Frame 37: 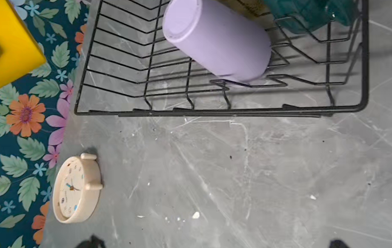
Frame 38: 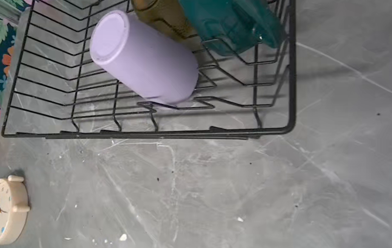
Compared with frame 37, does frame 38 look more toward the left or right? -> right
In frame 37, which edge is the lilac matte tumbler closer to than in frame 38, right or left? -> right
